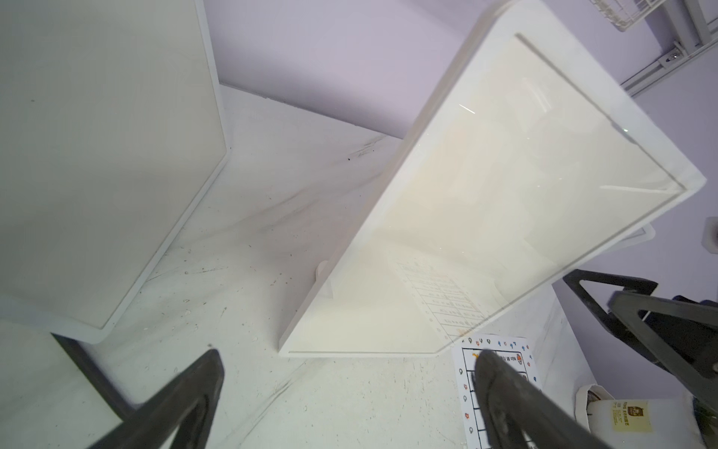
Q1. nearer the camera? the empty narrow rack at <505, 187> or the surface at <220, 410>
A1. the empty narrow rack at <505, 187>

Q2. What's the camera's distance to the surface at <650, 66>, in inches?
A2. 20.6 in

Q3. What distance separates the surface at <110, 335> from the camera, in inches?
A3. 8.4 in

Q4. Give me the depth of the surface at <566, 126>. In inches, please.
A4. 5.1 in

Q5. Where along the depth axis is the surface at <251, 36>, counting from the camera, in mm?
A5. 357 mm

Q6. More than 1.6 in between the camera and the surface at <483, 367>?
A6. yes

